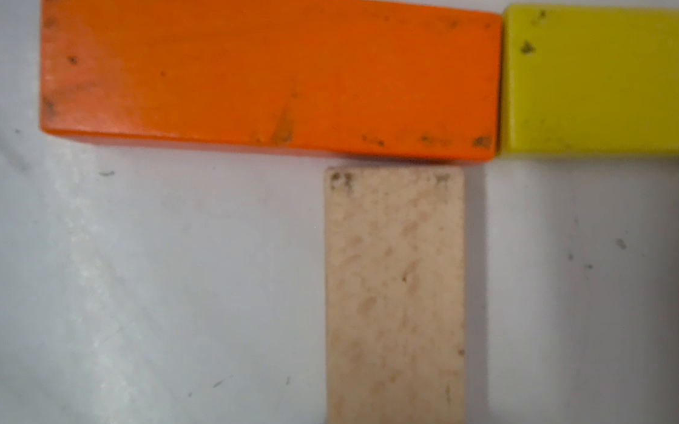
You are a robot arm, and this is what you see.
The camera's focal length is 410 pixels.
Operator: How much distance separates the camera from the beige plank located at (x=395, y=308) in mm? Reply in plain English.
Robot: Roughly 83 mm.
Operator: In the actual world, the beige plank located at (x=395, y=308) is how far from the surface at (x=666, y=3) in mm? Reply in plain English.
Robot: I'd say 99 mm.
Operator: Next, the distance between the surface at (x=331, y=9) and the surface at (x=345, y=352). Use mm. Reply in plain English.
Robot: Approximately 65 mm.
